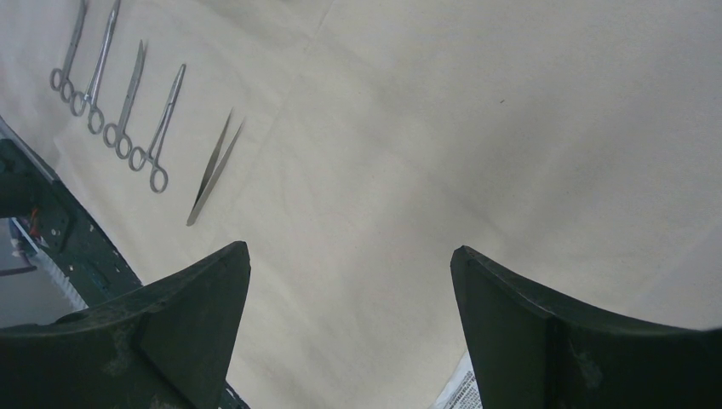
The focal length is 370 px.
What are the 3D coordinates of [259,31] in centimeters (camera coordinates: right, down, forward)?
(-8.6, -15.7, 32.4)

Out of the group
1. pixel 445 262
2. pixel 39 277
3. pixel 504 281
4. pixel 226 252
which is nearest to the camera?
pixel 504 281

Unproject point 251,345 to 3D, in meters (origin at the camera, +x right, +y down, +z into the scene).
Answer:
(-0.104, 0.136, 0.364)

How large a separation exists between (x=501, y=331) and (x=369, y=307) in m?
0.211

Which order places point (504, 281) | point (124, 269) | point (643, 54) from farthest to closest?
point (124, 269) > point (643, 54) > point (504, 281)

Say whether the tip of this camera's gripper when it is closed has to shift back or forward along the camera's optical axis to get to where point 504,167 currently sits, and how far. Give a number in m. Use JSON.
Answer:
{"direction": "forward", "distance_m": 0.097}

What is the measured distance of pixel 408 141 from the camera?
27.4cm

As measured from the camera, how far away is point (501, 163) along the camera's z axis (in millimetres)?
247

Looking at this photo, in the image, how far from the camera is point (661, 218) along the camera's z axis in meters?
0.211

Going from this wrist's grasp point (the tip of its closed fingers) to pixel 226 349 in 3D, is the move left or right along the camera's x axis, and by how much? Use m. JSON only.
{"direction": "left", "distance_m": 0.040}

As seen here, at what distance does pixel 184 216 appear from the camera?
39.0cm

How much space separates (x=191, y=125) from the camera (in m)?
0.373

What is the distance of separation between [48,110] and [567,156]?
2.005 ft

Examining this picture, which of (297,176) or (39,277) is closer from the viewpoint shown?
(297,176)

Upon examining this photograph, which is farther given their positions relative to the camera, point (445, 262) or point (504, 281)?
point (445, 262)

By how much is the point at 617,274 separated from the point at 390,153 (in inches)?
6.59

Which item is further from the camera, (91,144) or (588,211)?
(91,144)

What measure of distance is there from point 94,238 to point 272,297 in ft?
0.957

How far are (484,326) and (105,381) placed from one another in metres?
0.096

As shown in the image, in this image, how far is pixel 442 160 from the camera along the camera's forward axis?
264 mm

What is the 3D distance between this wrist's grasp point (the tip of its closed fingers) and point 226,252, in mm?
47

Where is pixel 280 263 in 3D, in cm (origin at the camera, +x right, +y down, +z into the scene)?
(-7.0, 5.0, 33.8)

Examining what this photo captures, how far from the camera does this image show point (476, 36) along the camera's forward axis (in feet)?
0.809

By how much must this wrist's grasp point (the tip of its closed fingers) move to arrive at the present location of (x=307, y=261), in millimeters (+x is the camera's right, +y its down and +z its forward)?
(-40, 28, 175)

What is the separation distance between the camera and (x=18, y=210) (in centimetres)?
49.7

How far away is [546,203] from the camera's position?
23.7cm

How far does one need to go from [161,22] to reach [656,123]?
0.435m
